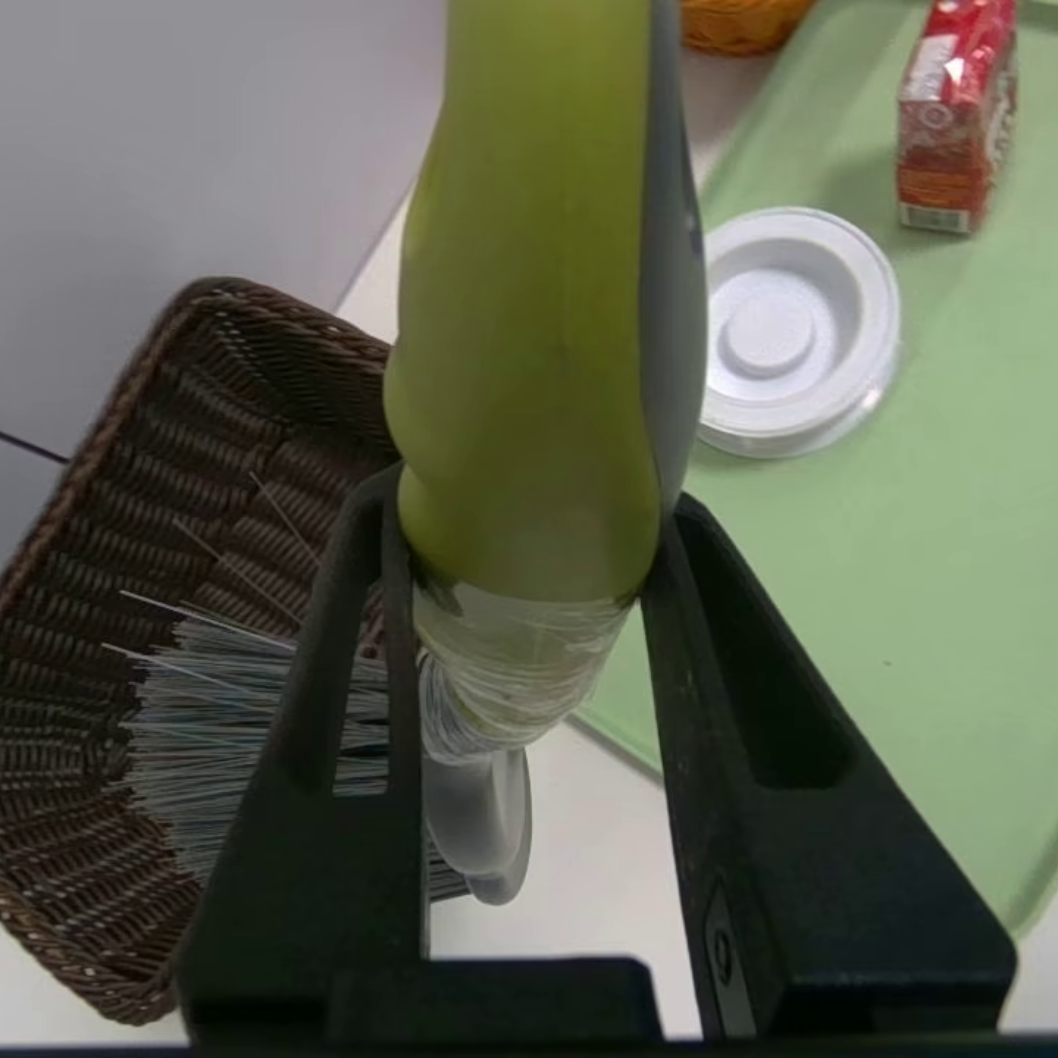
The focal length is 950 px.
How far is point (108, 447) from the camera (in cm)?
45.0
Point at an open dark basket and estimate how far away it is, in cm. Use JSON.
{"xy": [103, 587], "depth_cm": 48.3}
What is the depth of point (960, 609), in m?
0.382
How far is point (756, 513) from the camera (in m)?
0.426
